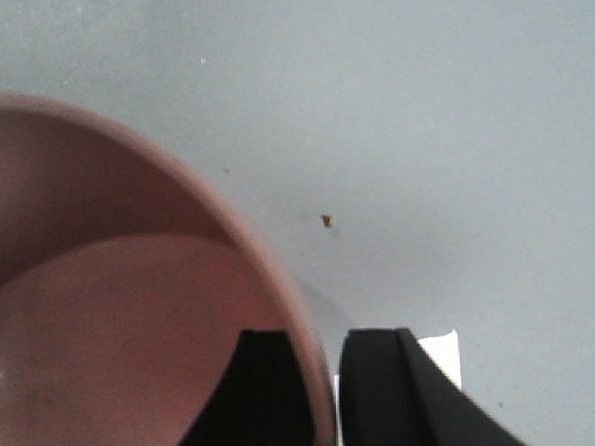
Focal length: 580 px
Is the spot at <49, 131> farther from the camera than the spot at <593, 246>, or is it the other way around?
The spot at <593, 246>

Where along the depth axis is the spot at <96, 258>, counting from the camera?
167 millimetres

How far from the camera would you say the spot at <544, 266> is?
188 millimetres

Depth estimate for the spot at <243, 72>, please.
183 millimetres

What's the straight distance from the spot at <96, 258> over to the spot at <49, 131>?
43 millimetres

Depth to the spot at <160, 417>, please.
166 millimetres

